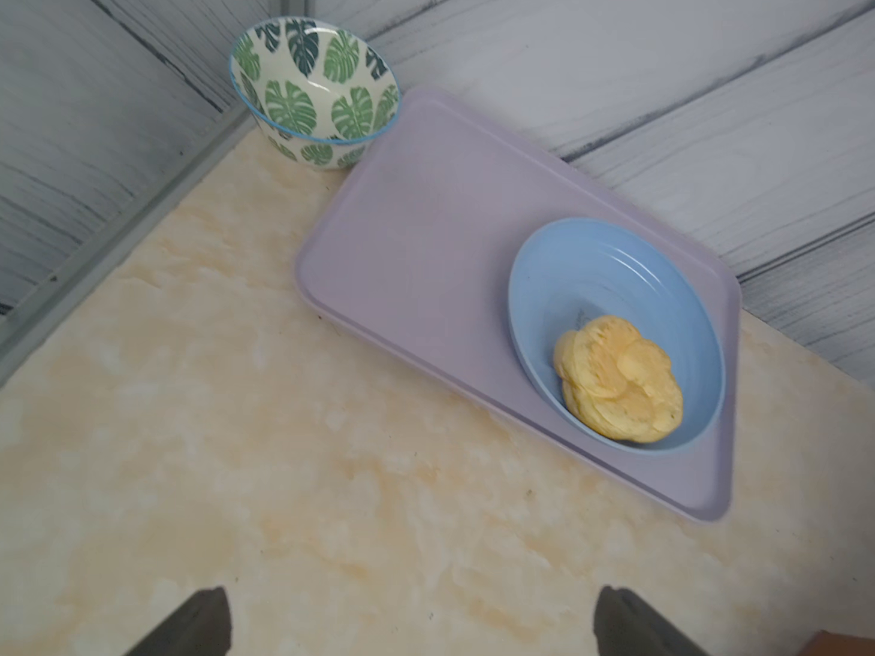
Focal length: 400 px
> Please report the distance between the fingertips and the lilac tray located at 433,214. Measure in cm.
30.2 centimeters
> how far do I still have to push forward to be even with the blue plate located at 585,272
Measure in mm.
293 millimeters
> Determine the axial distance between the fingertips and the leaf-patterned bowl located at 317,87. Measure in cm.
35.0 centimeters
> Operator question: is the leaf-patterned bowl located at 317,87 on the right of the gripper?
no
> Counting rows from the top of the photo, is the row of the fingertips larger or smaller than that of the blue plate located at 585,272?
larger
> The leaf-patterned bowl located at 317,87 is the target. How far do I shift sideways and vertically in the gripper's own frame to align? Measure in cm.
left: 7.1 centimeters and up: 13.6 centimeters
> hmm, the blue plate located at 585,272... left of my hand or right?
right
